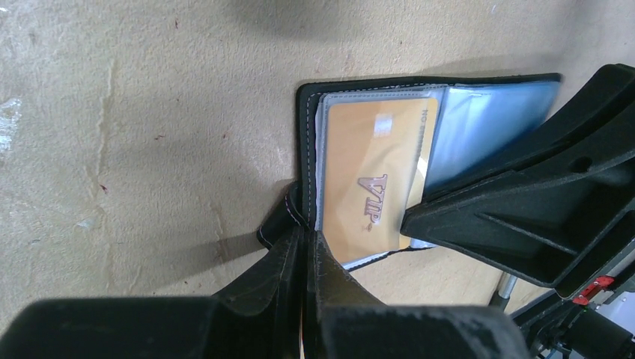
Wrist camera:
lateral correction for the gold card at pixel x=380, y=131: Right
